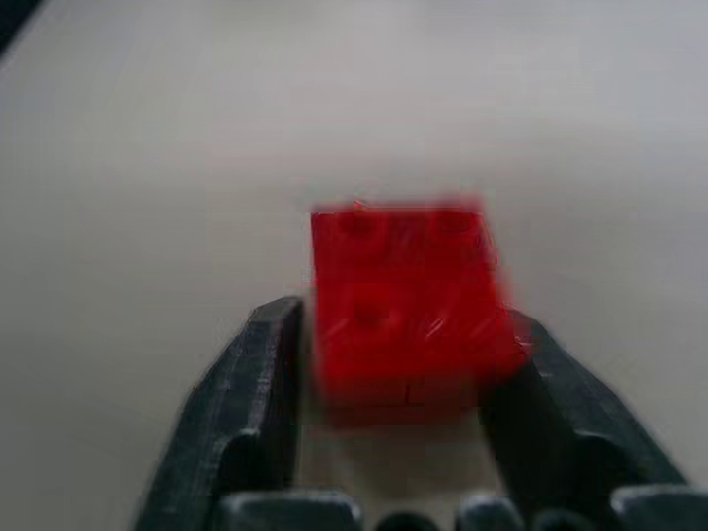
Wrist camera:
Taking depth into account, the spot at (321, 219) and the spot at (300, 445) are 4 centimetres apart.
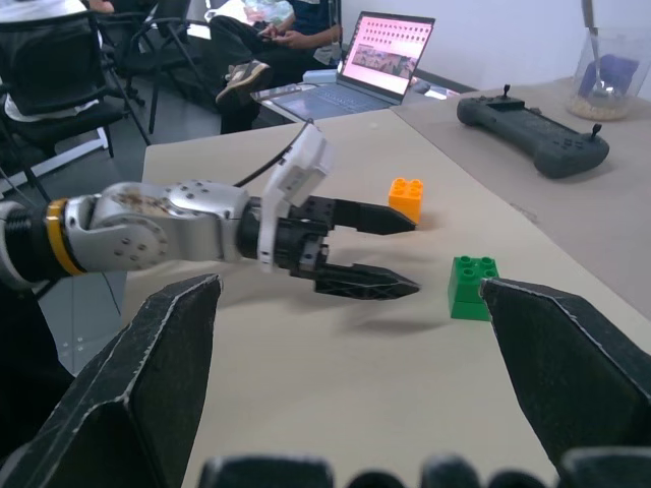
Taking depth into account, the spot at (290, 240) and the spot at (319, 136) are 7 centimetres apart.
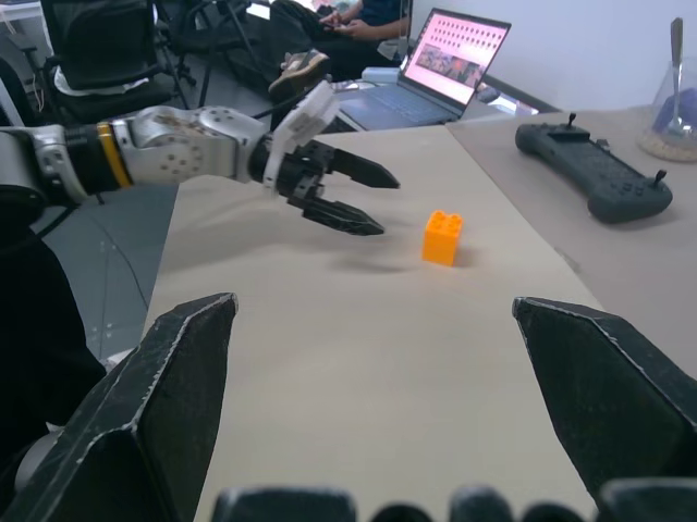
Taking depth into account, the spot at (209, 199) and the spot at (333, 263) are 18 centimetres apart.
